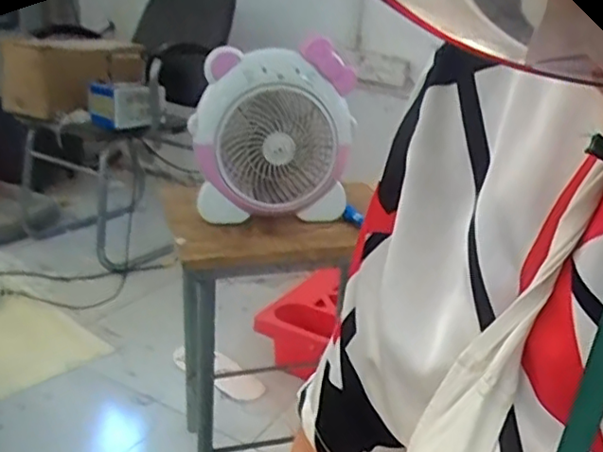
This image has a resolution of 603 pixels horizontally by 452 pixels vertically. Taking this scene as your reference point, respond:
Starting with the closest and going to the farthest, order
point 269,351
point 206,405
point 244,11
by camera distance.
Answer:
point 206,405 → point 269,351 → point 244,11

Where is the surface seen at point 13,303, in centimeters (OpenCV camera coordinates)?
(-80.2, 21.5, 175.8)

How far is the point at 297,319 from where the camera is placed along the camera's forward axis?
153.7 cm

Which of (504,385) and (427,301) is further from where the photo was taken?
(427,301)

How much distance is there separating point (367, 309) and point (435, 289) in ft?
0.16

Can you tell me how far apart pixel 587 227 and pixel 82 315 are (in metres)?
1.67

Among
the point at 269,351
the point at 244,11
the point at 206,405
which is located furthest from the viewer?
the point at 244,11

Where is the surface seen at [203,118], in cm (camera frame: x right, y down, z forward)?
(-15.0, -16.5, 96.9)

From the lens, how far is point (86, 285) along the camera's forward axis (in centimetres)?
190.0

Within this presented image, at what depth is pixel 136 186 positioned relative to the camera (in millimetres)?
2548

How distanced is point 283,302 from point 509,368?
4.482ft

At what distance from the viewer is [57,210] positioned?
2.46m

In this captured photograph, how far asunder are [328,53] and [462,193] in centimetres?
78.7

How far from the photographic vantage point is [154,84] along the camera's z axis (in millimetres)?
1786

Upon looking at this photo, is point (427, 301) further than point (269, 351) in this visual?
No

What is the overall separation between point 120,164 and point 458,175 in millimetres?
2373

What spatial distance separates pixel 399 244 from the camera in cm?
27.2

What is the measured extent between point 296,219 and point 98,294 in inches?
38.67

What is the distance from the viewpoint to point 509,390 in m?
0.23

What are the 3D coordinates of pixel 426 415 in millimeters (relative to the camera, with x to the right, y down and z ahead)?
(53, 81, 269)

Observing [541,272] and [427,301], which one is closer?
[541,272]

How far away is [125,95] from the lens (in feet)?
6.09

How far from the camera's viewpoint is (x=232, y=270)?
0.92 meters
